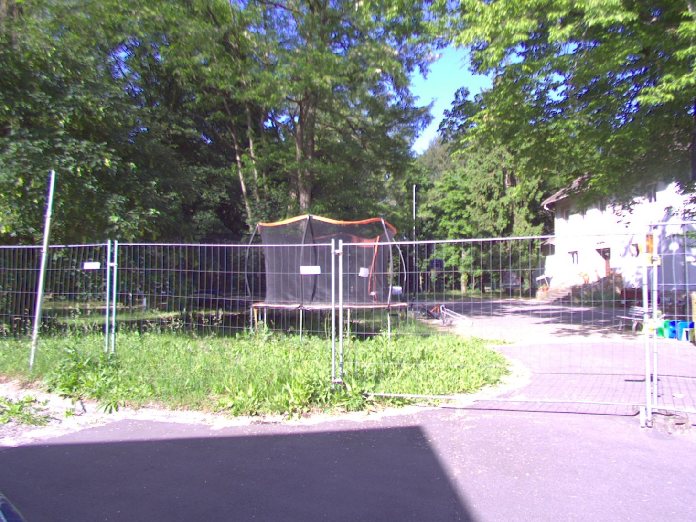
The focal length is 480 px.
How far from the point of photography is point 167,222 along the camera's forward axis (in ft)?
34.8

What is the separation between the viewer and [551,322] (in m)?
18.0

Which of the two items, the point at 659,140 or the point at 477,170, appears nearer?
the point at 659,140

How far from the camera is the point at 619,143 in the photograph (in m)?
11.6

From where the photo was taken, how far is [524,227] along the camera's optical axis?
35.4 metres

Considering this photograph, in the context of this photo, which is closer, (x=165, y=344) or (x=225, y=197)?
(x=165, y=344)

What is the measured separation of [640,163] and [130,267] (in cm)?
1338

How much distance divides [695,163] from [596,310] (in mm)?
10836

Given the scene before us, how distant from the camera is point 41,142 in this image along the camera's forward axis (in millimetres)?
8436

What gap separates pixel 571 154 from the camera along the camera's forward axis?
1252 cm

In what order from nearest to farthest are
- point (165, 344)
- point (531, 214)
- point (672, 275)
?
point (165, 344) → point (672, 275) → point (531, 214)

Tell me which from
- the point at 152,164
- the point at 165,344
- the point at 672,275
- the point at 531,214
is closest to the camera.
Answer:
the point at 165,344

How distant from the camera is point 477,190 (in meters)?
39.8

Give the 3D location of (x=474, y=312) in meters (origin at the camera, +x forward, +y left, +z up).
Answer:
(24.29, -6.51, -2.58)

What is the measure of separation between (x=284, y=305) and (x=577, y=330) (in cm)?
962

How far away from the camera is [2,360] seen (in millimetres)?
7356

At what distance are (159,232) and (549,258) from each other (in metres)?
36.2

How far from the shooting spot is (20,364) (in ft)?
22.9

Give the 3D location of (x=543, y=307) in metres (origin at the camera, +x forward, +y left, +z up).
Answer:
(26.73, -11.18, -2.59)

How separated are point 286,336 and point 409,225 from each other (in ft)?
31.0

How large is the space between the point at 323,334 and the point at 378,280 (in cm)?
165

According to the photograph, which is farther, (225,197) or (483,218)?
(483,218)

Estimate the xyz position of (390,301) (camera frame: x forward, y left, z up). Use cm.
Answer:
(1011, -90, -84)
